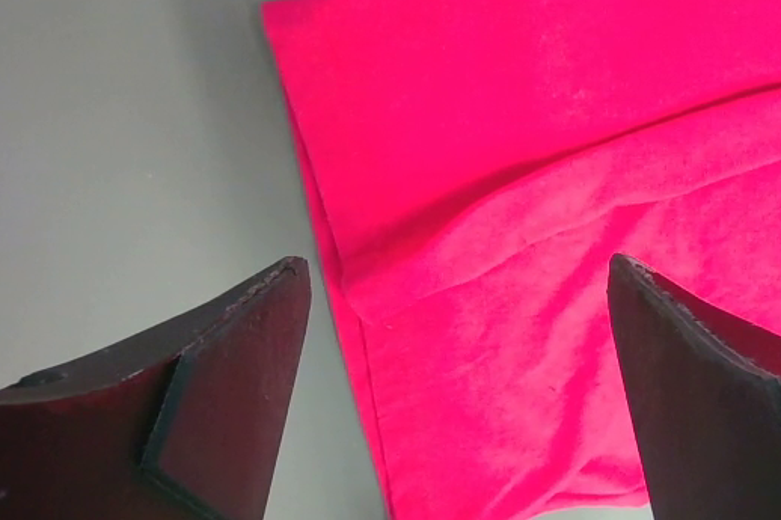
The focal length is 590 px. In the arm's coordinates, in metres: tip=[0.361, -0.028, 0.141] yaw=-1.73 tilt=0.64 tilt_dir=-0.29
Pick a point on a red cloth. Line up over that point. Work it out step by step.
Red cloth: pixel (694, 97)
Spot straight below the gripper: (434, 178)
Gap right in the picture ≈ 0.115 m
Gap up in the picture ≈ 0.034 m
Picture right, in the arm's axes = (cos(yaw), sin(yaw)) = (cos(-1.73), sin(-1.73)) = (-0.159, -0.987)
Picture up, in the arm's axes = (-sin(yaw), cos(yaw)) = (0.987, -0.159)
Move = gap right × picture right + gap up × picture up = 0.115 × (-0.159, -0.987) + 0.034 × (0.987, -0.159) = (0.015, -0.119) m
Goal = tip + move = (0.361, -0.028) + (0.015, -0.119) = (0.376, -0.147) m
Length of the move = √(0.015² + (-0.119)²) = 0.120 m
Lined up already (within 0.02 m)? 0.120 ≥ 0.02, so no
